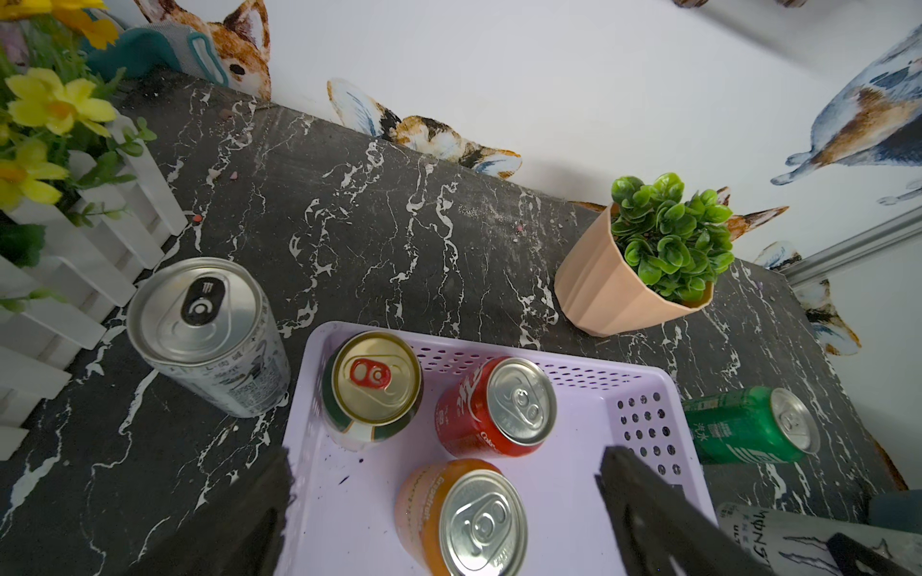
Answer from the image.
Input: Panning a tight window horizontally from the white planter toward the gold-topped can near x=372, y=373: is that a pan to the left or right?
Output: Right
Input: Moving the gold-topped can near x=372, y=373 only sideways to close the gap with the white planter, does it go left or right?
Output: Left
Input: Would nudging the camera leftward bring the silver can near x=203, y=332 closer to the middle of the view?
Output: Yes
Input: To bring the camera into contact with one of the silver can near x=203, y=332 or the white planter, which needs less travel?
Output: The silver can
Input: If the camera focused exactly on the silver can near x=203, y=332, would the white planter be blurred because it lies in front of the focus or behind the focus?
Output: Behind the focus
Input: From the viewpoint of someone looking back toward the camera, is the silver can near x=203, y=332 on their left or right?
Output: Right
